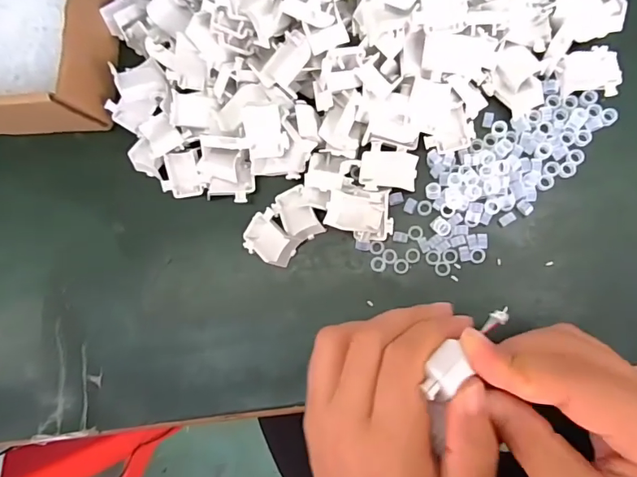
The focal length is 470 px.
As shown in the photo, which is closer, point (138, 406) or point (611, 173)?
point (611, 173)

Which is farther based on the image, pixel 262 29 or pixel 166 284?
pixel 166 284

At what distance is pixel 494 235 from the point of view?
0.266 m

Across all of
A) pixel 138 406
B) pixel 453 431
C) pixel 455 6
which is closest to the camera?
pixel 453 431

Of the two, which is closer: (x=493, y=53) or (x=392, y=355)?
(x=392, y=355)

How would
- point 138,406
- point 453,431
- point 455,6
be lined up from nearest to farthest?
point 453,431 → point 455,6 → point 138,406

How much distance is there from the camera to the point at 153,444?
960 millimetres

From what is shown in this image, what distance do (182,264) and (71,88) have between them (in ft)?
0.413

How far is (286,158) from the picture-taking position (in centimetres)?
27.6

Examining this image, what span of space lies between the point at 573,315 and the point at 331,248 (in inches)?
5.70

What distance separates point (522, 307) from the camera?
0.258m

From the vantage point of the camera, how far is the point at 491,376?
183 mm

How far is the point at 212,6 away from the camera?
261 mm

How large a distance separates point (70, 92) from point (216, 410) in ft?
0.703

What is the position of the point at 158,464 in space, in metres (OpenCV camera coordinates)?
(-0.352, 0.500, 1.061)

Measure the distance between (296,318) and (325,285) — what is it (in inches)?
1.05

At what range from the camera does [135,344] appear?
1.028 ft

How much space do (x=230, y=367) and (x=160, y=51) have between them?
0.670 feet

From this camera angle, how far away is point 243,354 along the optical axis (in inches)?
11.53

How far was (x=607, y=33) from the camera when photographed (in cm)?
26.4

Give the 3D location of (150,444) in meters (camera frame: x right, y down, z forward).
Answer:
(-0.332, 0.411, 0.959)

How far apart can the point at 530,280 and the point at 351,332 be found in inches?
4.65

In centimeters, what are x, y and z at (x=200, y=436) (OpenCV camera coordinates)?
(-26.5, 44.9, 107.8)
